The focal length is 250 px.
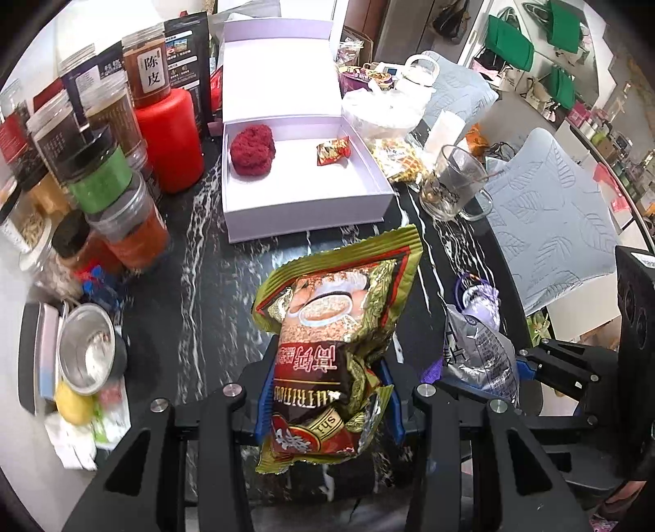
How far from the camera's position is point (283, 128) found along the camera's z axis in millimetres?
395

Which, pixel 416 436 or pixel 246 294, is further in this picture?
pixel 246 294

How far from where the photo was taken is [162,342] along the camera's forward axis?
0.24 meters

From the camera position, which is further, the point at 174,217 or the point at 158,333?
the point at 174,217

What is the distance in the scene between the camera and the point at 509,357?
11.9cm

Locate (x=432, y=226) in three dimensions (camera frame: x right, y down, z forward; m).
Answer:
(0.173, -0.082, 0.380)

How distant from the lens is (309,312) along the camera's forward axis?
0.280 feet

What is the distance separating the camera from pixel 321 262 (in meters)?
0.10

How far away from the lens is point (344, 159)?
41.8cm

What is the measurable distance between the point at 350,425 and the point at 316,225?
0.29 m

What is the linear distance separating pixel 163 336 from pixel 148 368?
44 millimetres

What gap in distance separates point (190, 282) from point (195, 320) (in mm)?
50

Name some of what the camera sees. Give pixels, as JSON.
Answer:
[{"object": "tin cup", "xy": [88, 348]}]

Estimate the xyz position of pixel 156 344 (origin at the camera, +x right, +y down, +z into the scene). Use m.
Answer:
(-0.197, 0.078, 0.235)

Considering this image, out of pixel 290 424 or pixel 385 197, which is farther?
pixel 385 197

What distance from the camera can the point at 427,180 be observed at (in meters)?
0.37

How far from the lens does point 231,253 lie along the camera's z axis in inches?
11.99

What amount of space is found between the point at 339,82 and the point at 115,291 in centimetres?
62.0
